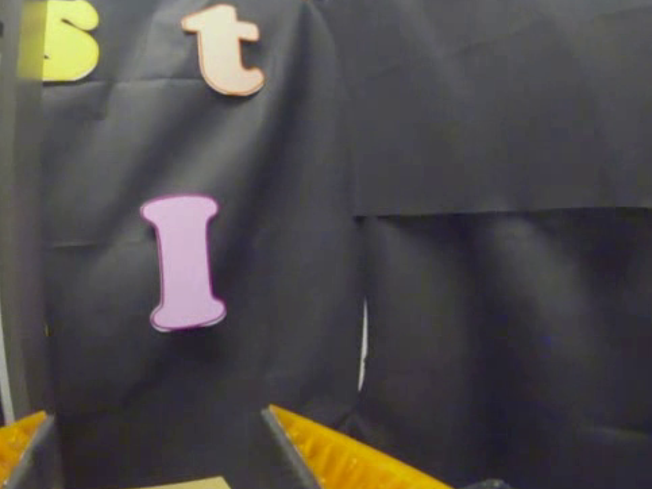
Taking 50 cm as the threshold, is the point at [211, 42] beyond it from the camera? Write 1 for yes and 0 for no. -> 1
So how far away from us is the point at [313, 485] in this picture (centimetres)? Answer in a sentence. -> That's 9.9 cm.
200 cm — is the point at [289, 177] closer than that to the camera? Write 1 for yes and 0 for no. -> 1
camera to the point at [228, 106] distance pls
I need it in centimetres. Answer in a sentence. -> It's about 94.3 cm away.
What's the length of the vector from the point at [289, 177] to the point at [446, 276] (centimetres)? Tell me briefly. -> Straight line: 44.2 cm.
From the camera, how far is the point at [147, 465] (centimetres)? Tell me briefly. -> 85.1 cm, roughly.
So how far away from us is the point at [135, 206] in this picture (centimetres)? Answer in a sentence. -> I'd estimate 83.5 cm.
